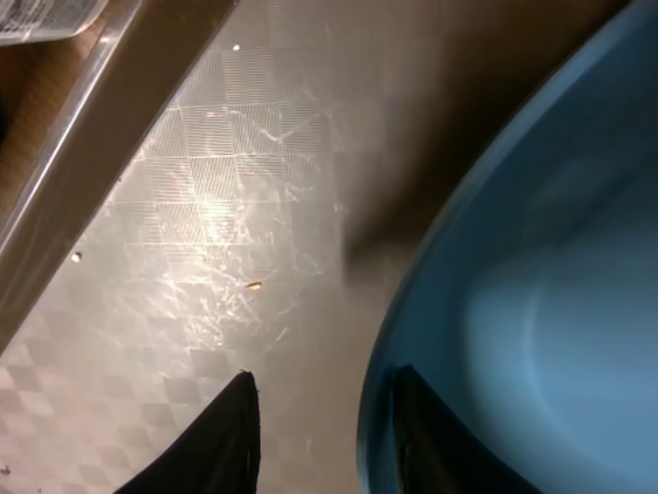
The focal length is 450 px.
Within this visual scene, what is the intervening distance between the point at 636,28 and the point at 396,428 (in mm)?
92

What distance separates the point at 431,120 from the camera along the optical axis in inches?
4.19

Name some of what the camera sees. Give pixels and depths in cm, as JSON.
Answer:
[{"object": "blue plate", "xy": [566, 275], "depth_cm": 11.0}, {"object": "brown tray", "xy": [199, 206], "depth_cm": 12.3}]

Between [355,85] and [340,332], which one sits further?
[340,332]

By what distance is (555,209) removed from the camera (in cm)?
10.3

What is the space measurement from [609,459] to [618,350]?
38 mm

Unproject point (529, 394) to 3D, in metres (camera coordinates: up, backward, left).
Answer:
(-0.041, -0.124, -0.055)

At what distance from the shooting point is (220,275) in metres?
0.132

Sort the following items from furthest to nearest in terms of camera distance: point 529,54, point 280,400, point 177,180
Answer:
point 280,400
point 177,180
point 529,54

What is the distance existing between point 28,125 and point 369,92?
9.4 centimetres

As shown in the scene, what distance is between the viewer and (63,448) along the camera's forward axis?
177mm

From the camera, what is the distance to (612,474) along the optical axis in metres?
0.133

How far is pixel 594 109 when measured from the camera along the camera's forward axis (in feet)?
0.302

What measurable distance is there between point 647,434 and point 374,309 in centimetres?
8.3

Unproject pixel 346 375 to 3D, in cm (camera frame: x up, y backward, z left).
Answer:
(-4.1, -14.3, -0.5)

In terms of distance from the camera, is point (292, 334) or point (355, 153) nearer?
point (355, 153)

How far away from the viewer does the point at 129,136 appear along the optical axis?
4.52 inches

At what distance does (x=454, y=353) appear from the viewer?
0.374 feet
